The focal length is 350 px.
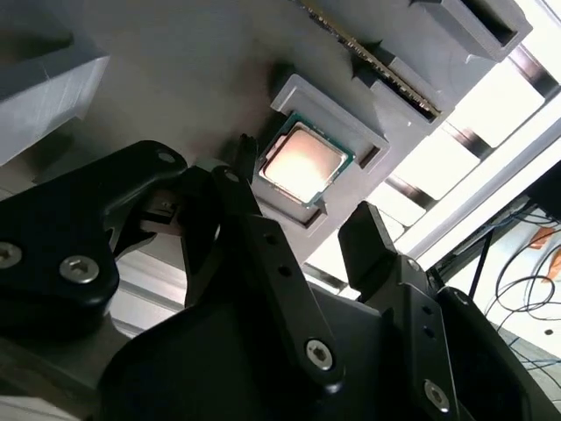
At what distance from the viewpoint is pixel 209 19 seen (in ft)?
0.46

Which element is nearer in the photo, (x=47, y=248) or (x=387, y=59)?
(x=47, y=248)

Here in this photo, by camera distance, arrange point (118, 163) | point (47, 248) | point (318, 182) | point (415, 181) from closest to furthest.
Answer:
point (47, 248) < point (118, 163) < point (318, 182) < point (415, 181)

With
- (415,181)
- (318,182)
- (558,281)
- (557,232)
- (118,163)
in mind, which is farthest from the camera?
(558,281)

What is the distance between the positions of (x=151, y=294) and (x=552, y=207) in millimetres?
957

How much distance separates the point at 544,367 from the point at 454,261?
3.784 ft

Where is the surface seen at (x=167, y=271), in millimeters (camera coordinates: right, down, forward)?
(-73, 41, 225)

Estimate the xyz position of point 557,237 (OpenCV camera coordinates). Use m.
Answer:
(0.939, 0.099, 1.157)

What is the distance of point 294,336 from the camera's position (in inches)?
2.59

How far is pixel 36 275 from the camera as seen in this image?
60 mm

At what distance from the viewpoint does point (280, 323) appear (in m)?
0.07

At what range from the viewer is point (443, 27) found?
0.464ft

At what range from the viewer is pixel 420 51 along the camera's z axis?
0.15m

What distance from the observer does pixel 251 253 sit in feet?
0.27

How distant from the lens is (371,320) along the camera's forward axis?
3.53 inches

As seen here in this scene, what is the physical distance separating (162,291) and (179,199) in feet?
0.49

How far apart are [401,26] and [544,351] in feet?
7.06

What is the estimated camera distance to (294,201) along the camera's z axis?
177 millimetres

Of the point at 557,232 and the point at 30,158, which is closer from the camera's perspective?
the point at 30,158

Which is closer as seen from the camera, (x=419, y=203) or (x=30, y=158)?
(x=30, y=158)

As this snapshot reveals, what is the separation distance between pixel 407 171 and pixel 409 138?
24 mm

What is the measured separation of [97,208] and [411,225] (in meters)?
0.18

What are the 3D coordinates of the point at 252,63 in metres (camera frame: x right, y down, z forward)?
(-0.012, -0.063, 0.150)
